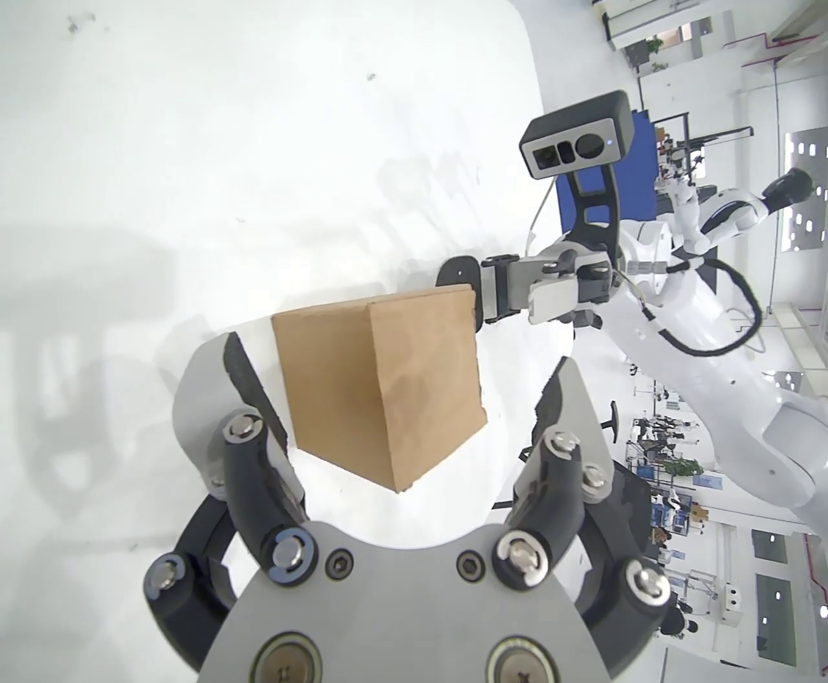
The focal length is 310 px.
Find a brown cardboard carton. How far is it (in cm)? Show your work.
Pixel: (380, 376)
Edge pixels: (371, 297), (401, 491)
Size in pixels = √((401 - 371)² + (491 - 297)²) = 196 px
Real size ≈ 8.1 cm
Distance from the camera = focal length × real size / size in pixels = 310 × 8.1 / 196 = 12.8 cm
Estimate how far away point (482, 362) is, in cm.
35.4
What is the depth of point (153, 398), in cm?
13.0
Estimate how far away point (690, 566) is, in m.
4.722
